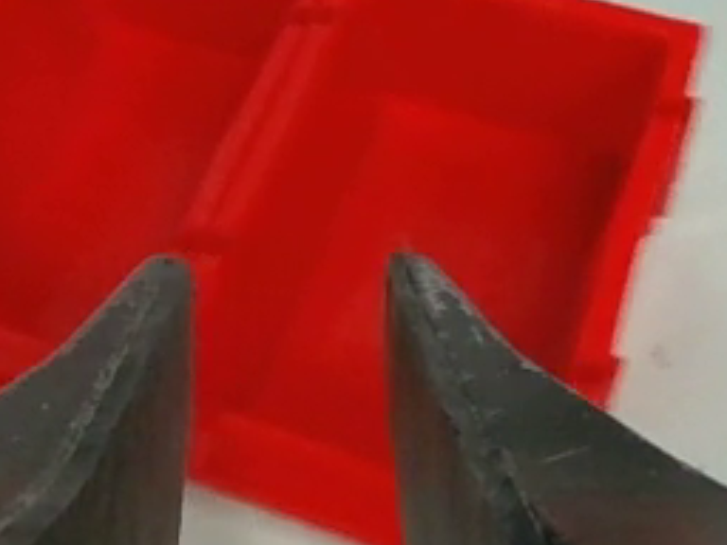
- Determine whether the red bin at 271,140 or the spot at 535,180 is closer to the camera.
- the red bin at 271,140
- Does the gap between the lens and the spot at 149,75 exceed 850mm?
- no
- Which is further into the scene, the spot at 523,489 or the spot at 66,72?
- the spot at 66,72
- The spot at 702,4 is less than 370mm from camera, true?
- no
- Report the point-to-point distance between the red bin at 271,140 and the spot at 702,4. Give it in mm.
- approx. 207mm
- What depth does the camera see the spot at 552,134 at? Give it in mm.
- approx. 449mm
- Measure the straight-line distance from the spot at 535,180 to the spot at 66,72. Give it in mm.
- approx. 186mm
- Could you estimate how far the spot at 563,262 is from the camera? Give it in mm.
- approx. 432mm
